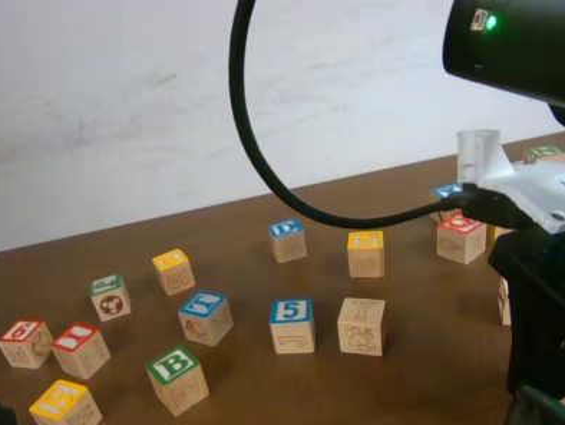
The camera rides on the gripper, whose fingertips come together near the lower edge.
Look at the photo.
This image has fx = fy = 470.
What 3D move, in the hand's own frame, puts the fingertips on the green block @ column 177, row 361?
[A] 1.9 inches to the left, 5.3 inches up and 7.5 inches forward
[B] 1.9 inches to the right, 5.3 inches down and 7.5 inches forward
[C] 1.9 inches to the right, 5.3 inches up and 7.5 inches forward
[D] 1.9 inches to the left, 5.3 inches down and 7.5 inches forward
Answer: [D] 1.9 inches to the left, 5.3 inches down and 7.5 inches forward
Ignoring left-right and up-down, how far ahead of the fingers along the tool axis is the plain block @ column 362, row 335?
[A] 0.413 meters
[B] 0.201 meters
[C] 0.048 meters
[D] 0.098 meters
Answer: [B] 0.201 meters
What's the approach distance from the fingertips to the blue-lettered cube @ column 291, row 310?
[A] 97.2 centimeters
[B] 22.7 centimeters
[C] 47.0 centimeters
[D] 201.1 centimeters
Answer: [B] 22.7 centimeters
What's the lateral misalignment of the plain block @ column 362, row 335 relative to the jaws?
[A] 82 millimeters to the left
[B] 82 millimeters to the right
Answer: [B] 82 millimeters to the right
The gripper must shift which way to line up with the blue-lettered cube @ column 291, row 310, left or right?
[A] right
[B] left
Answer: [A] right
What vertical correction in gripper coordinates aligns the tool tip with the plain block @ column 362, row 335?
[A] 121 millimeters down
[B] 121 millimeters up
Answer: [A] 121 millimeters down
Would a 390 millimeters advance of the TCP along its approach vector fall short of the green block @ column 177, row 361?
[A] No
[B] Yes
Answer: [A] No
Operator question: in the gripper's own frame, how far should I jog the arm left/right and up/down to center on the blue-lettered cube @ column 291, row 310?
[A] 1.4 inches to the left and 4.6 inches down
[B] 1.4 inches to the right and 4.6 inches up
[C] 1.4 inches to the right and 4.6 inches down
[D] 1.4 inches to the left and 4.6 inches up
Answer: [C] 1.4 inches to the right and 4.6 inches down
